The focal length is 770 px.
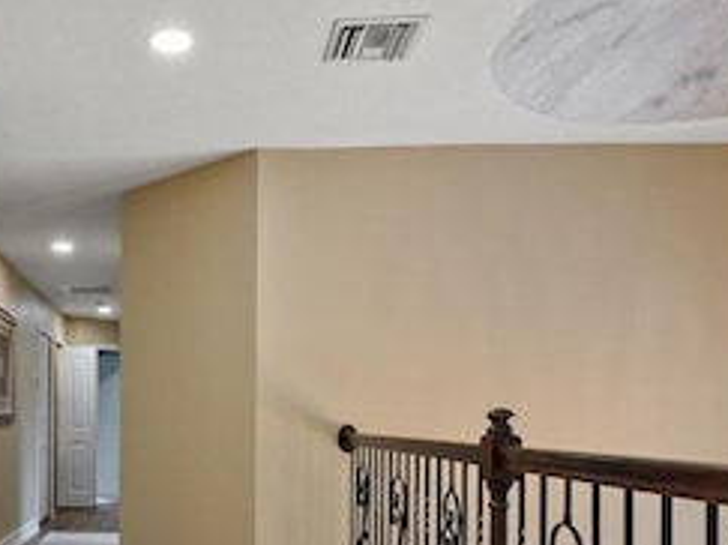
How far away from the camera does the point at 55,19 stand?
243 centimetres

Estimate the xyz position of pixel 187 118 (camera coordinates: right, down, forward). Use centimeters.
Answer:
(-76, -64, 331)

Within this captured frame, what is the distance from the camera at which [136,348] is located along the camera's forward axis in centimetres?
403

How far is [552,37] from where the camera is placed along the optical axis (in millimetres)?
3133

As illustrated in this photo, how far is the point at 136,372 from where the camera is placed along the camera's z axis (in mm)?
4027

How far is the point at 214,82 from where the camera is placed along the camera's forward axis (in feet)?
9.88

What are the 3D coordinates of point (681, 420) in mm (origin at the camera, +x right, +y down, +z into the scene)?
(1393, 733, 4073)

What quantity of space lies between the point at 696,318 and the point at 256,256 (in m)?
2.06

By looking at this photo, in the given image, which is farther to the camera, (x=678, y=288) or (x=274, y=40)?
(x=678, y=288)

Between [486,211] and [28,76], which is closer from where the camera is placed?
[28,76]

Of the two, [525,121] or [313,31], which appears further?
[525,121]

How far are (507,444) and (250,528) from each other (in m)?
1.88

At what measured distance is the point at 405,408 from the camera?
377 cm

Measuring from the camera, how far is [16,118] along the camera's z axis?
310 cm

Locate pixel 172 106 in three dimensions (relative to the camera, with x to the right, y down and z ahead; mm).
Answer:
(-792, -660, 3176)

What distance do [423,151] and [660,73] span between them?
0.94 metres

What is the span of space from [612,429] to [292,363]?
1528 mm

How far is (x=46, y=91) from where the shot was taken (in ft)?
9.50

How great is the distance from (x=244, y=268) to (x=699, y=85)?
1.96 metres

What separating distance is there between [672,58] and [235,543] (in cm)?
264

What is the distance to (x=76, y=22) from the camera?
2.47 meters

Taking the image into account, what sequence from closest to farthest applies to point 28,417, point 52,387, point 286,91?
point 286,91 < point 28,417 < point 52,387

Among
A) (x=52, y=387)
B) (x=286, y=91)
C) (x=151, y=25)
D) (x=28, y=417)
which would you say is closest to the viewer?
(x=151, y=25)
